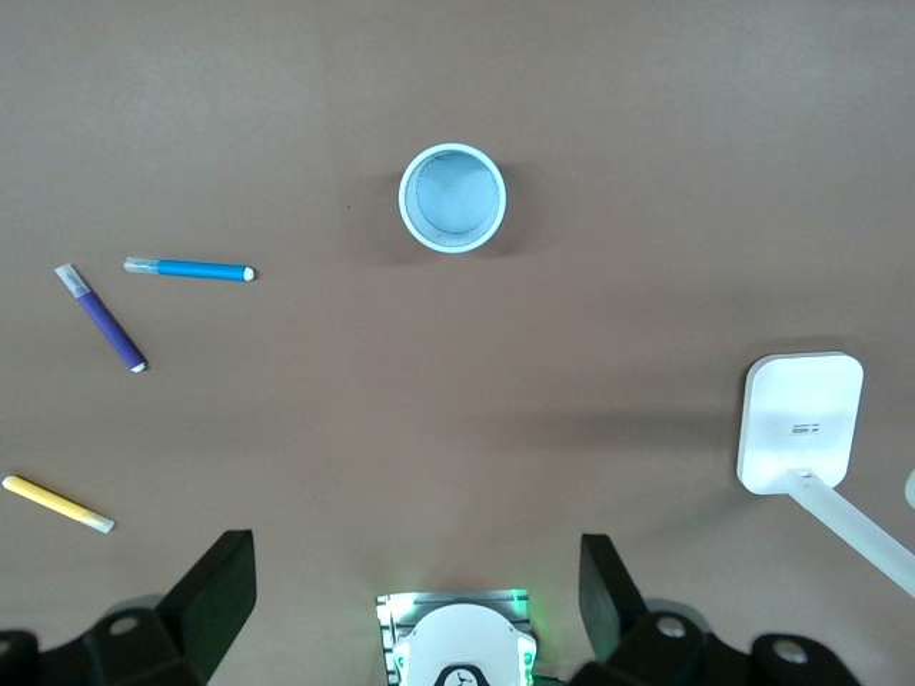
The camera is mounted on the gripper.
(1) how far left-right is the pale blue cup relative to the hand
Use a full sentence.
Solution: Compared with the fingertips, the pale blue cup sits off to the side by 0.6 centimetres right.
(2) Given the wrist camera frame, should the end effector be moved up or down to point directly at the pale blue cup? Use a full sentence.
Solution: Pointing the TCP at the pale blue cup means moving it in the image up.
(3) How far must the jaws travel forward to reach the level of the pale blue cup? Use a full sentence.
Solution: Along where the gripper points, the separation between its tips and the pale blue cup is 40.6 centimetres.
